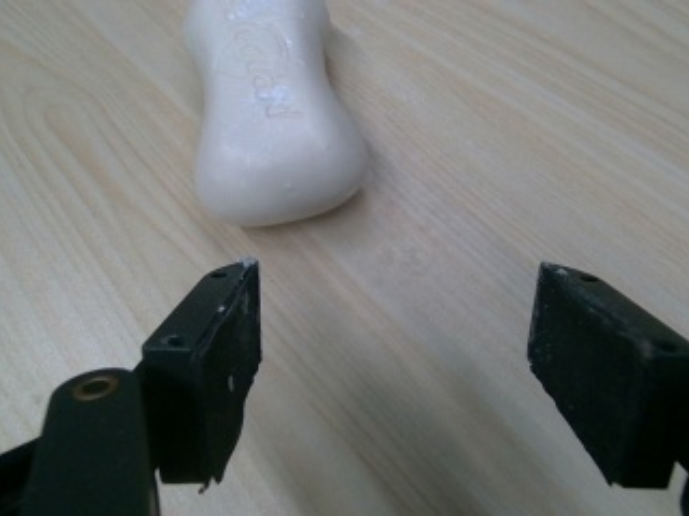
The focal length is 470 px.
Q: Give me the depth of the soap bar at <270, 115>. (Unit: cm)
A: 13.1 cm
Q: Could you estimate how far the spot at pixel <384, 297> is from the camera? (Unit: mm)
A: 142 mm
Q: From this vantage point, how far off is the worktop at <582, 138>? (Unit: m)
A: 0.160 m
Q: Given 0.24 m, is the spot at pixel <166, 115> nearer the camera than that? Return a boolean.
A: true
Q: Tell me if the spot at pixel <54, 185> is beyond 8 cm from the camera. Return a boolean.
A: true
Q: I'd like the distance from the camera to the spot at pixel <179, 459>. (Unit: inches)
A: 2.7 in
